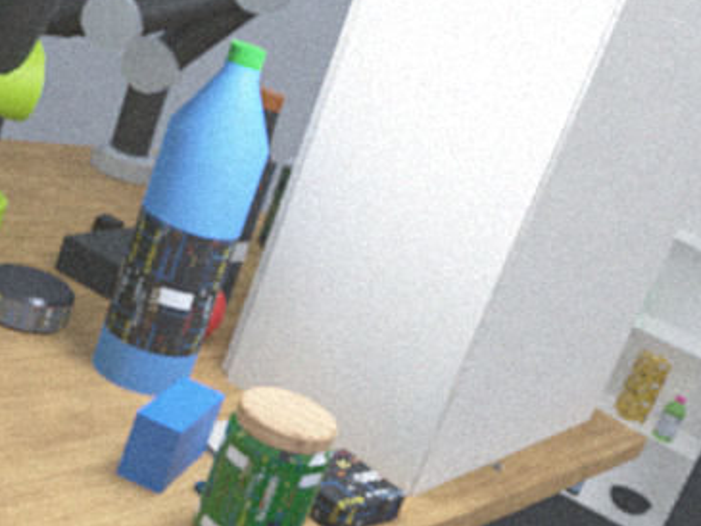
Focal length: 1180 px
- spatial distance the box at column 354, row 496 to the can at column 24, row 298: 0.351 meters
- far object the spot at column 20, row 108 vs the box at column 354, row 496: the spot at column 20, row 108
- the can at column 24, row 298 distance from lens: 1.055 meters
